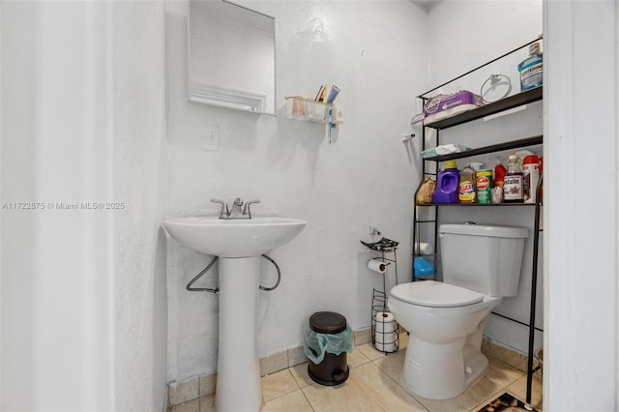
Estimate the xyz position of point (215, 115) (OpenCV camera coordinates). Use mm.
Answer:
(-441, -423, 1245)

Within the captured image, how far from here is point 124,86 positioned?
44cm

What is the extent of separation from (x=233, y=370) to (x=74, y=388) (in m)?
0.87

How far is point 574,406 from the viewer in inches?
18.1

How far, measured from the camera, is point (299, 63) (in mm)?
1457

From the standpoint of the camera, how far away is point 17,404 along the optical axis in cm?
27

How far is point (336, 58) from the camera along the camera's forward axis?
1.57m

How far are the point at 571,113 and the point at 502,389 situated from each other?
1349 mm

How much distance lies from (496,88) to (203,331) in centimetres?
199

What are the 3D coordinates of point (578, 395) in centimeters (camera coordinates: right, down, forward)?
(46, 32, 46)

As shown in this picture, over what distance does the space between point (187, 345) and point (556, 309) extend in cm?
129

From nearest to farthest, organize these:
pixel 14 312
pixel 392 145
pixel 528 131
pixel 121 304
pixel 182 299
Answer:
pixel 14 312, pixel 121 304, pixel 182 299, pixel 528 131, pixel 392 145

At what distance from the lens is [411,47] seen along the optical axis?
1.85 meters

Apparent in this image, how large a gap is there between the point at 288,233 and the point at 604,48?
84cm

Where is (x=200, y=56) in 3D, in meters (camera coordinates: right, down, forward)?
(-0.50, -0.68, 1.21)

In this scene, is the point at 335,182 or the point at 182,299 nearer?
the point at 182,299

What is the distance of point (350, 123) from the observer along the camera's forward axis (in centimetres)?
161

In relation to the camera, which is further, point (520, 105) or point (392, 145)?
point (392, 145)

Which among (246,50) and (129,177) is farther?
(246,50)

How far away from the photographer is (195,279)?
3.77 feet

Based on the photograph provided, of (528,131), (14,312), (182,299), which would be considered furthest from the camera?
(528,131)

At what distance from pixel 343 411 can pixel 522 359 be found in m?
1.01

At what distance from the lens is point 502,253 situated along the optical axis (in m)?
1.34
